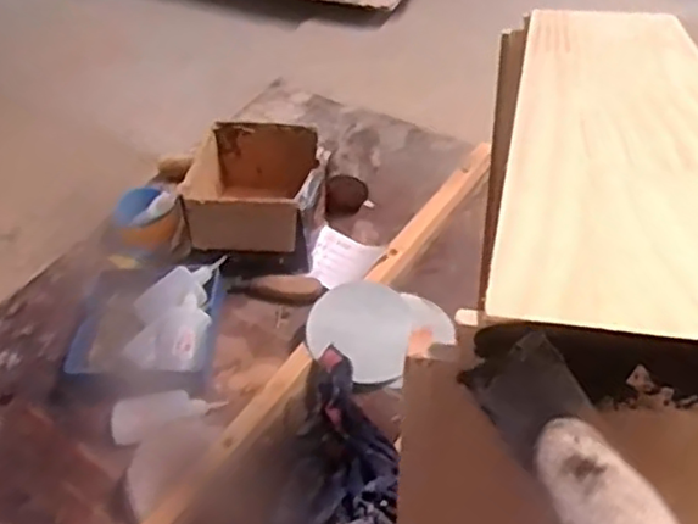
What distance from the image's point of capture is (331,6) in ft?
8.607

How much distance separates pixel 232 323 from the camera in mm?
854

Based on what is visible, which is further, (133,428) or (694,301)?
(133,428)

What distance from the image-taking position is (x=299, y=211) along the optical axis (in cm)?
83.2

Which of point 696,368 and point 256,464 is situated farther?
point 256,464

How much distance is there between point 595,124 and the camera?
12.87 inches

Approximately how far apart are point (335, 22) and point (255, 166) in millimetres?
1765

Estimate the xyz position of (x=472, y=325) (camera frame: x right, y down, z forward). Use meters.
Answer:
(0.031, 0.016, 0.200)

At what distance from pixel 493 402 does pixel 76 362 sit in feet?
2.261

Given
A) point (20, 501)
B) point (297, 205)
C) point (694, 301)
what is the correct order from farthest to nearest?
point (297, 205) → point (20, 501) → point (694, 301)

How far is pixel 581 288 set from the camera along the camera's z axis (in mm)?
206

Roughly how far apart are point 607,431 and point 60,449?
669 mm

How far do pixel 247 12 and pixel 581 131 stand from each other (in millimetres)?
2441

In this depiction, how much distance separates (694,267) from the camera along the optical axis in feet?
0.712

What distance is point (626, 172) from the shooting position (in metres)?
0.280

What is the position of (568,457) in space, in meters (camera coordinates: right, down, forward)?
(0.049, 0.043, 0.177)

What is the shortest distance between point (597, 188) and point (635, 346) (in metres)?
0.090

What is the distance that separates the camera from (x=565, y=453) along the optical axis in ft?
0.583

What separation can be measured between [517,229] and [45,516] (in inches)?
24.98

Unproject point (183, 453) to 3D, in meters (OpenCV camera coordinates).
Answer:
(-0.153, 0.178, 0.735)

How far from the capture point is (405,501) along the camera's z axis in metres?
0.232

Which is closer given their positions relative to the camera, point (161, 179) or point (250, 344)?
point (250, 344)

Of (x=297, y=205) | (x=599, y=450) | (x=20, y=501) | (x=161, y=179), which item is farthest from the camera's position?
(x=161, y=179)
